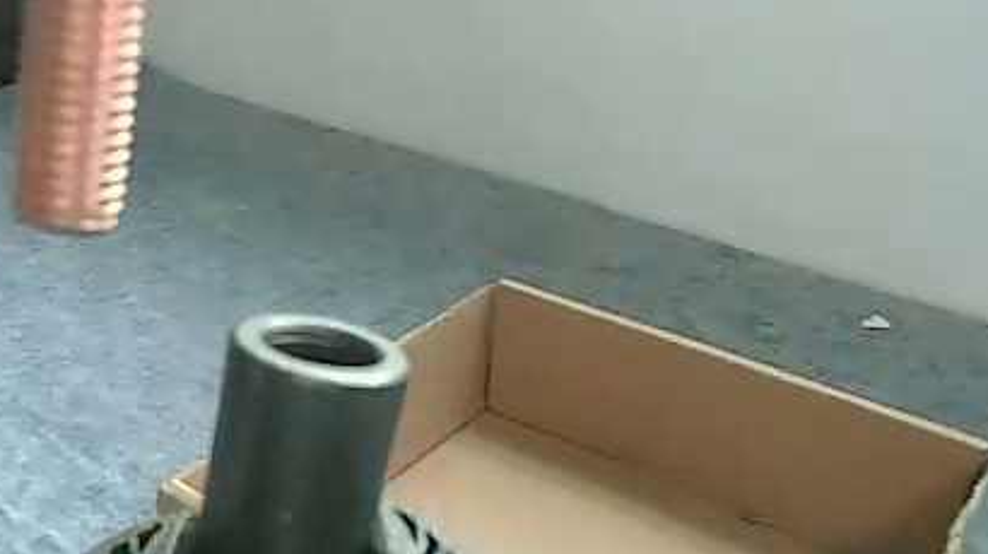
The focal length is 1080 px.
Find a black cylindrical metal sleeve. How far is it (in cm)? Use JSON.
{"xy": [314, 386], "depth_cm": 10.4}
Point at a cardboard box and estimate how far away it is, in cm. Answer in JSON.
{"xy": [687, 504], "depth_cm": 34.0}
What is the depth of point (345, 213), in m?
0.541
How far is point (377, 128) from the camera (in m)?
0.627
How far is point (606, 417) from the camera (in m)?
0.362
